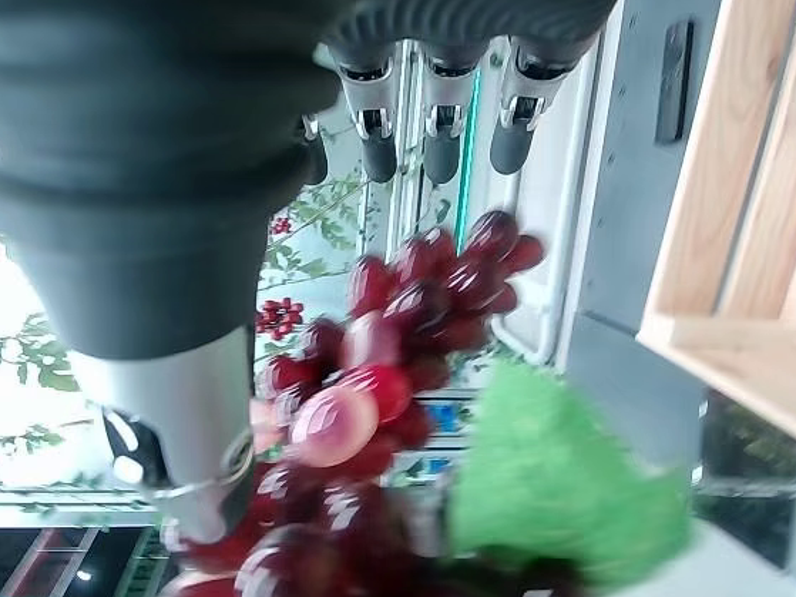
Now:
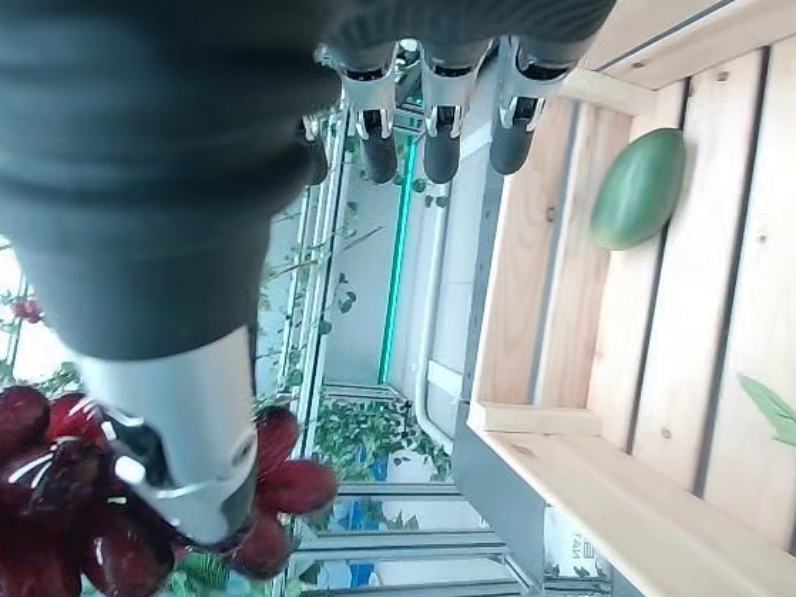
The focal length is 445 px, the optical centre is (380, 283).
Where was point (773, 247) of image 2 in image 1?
out of view
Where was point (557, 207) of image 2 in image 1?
[780, 59]
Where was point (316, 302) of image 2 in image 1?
[407, 213]
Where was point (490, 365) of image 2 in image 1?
[670, 269]
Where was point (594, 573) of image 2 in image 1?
[770, 492]
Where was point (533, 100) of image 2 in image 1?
on the gripper
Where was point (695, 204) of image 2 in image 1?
out of view
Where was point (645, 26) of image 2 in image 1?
out of view
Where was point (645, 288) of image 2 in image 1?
out of view
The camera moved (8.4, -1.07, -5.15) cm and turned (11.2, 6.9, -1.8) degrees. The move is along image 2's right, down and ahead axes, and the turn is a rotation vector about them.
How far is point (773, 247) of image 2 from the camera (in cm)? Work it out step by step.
In image 1: out of view, so can't triangulate
Depth by eye ≈ 30.5 cm
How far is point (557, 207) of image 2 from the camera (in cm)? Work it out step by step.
In image 1: (780, 59)
Lens distortion: small
Corrected for the turn = (780, 59) rotated by (-11.2, -6.9, 1.8) degrees = (675, 183)
Disparity in x = 675 - 557 = 118 px
Pixels from centre = 675 - 380 = 295 px
Depth = (focal length × move right - pixels from centre × move ahead) / disparity = (445 × 8.4 - 295 × (-5.15)) / 118 = (3738 - (-1519.25)) / 118 = 5257.25 / 118 = 44.6 cm
